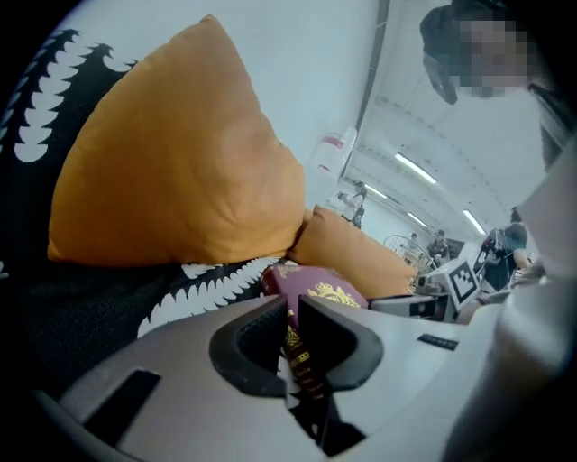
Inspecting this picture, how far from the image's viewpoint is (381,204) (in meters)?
5.09

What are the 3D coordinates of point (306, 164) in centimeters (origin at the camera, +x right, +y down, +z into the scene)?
(11.6, -49.3, 95.7)

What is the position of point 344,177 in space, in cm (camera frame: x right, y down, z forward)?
(229.2, -225.0, 531.8)

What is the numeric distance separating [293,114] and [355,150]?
12.240ft

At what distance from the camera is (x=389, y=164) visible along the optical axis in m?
3.09

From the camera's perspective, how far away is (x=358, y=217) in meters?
2.54

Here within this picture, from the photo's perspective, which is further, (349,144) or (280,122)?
(349,144)

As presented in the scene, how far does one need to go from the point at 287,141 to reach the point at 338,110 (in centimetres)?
92.1

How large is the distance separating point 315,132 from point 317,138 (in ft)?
0.32

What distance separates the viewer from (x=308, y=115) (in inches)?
25.93

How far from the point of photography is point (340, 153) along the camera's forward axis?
0.92 meters

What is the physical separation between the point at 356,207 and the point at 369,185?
326.9cm

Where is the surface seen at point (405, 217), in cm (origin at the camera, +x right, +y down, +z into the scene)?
(488.2, -53.3, 478.2)

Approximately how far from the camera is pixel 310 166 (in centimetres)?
94.2

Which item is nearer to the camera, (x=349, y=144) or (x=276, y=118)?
(x=276, y=118)

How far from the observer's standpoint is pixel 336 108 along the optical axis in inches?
37.29

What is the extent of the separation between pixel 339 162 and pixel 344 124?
3.561 ft

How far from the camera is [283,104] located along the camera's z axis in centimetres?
44.5

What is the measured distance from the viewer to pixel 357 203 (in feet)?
7.91

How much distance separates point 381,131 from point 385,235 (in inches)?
171.82
